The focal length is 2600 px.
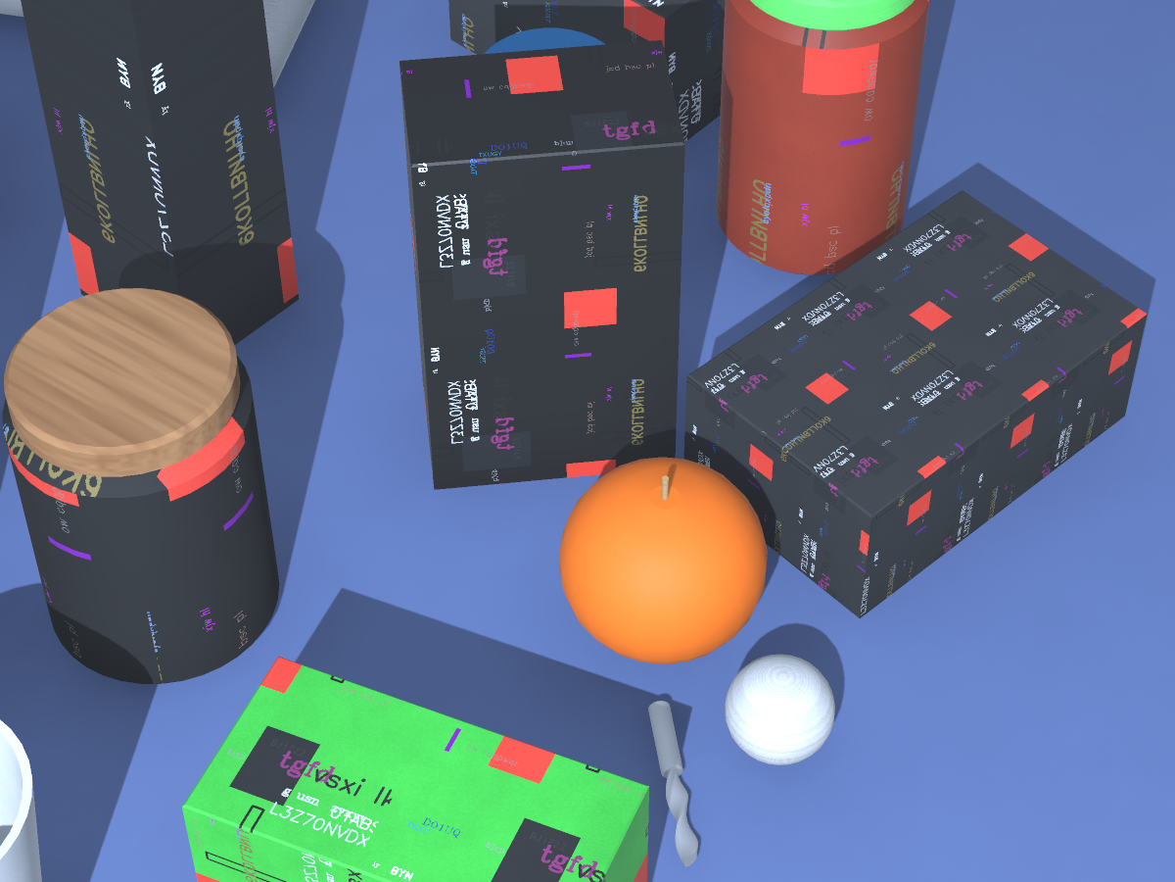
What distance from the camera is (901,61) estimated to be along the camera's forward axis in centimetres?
104.0

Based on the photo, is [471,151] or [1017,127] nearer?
[471,151]

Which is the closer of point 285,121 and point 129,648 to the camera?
point 129,648

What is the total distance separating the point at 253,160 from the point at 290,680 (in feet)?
0.82

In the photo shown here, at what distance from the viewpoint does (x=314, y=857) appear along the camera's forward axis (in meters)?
0.83

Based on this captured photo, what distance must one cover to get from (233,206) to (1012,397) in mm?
318

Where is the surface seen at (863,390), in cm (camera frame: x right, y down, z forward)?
(10.5, -1.9, 99.1)

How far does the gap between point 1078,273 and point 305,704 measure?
1.198 ft

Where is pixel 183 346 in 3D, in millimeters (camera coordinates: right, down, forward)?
(-141, -33, 909)

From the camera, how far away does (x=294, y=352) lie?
109.0cm

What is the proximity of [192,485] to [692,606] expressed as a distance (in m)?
0.18

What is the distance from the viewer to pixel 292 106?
3.926 feet

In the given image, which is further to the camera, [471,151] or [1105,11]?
[1105,11]

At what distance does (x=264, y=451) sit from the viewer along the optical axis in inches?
41.43

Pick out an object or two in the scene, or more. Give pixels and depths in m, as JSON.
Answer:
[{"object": "ball", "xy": [779, 710], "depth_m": 0.920}, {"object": "box", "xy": [914, 397], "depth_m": 0.988}]

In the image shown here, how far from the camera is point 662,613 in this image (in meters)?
0.93

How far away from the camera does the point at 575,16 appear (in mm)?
1151

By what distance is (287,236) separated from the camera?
1.08 m
